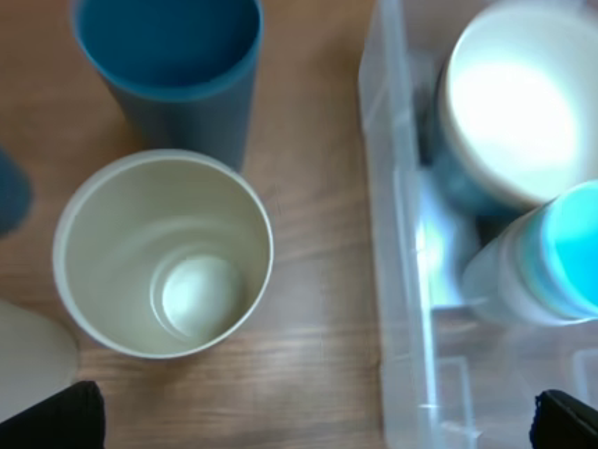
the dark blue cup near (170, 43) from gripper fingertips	8.8 inches
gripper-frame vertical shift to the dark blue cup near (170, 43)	up by 2.5 inches
